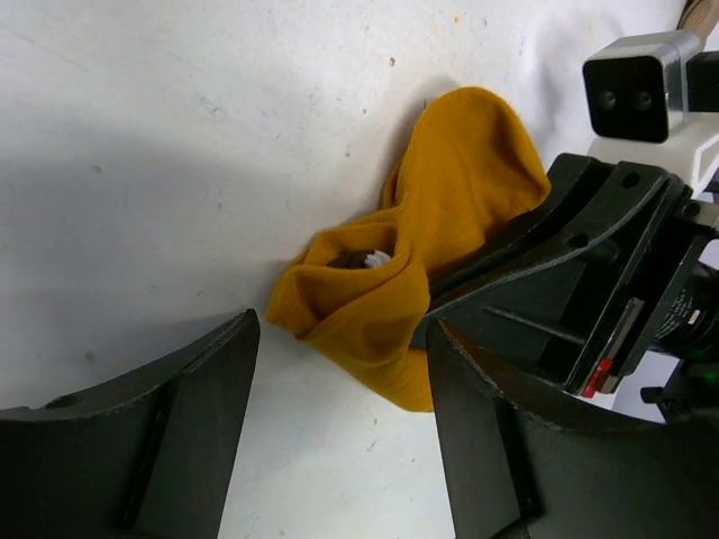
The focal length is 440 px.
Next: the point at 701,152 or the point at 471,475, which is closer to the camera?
the point at 471,475
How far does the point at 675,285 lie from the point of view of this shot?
18.0 centimeters
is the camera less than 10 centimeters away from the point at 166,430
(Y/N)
Y
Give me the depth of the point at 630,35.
31.7 centimeters
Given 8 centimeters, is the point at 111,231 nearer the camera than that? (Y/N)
N
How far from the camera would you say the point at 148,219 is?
12.1 centimeters
